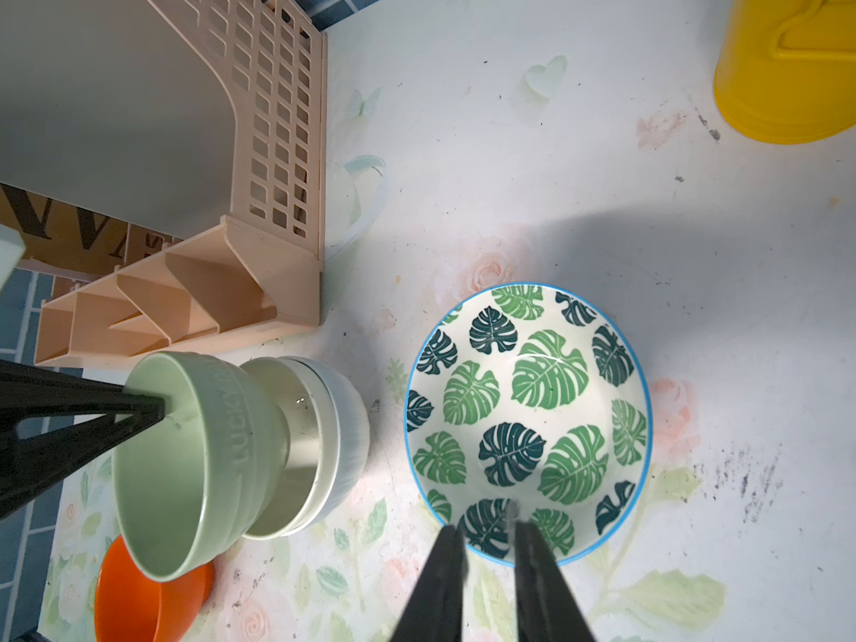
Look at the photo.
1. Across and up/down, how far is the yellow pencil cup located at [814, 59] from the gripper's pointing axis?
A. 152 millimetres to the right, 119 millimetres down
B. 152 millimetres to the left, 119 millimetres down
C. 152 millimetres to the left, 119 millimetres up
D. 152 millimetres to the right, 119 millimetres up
D.
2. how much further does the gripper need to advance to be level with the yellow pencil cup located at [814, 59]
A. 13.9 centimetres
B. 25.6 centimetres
A.
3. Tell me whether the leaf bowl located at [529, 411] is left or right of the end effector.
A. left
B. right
B.
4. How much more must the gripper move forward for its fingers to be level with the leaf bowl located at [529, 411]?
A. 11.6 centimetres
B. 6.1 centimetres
A.
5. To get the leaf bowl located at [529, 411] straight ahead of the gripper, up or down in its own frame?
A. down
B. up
A.
